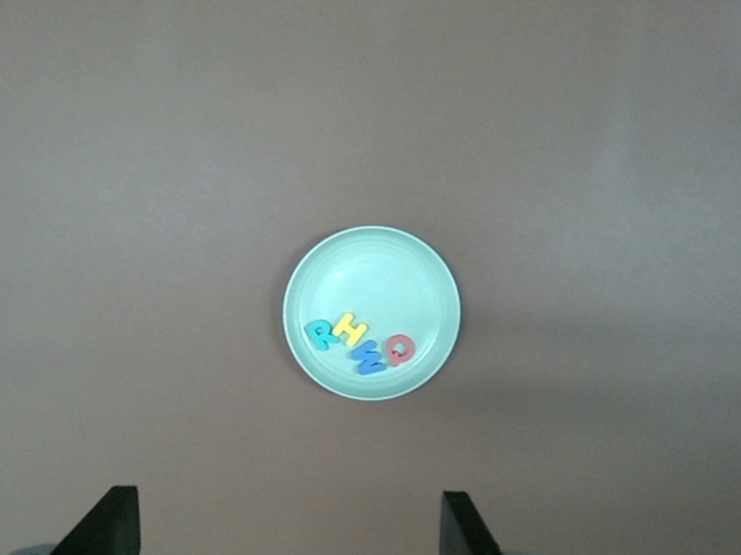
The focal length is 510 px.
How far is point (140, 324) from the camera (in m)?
0.616
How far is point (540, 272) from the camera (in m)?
0.597
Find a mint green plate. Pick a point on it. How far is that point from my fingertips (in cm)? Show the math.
Where the fingertips would meet: pixel (290, 516), depth ≈ 16.4 cm
Mint green plate: pixel (379, 274), depth ≈ 59.8 cm
Ahead = object depth − fingertip depth = 59.8 − 16.4 = 43.4 cm
Right of the fingertips ≈ 7.5 cm
Down from the fingertips ≈ -11.9 cm
Distance = √(ahead² + right² + down²) = √(43.4² + 7.5² + (-11.9)²) = 45.6 cm
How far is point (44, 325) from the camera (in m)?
0.618
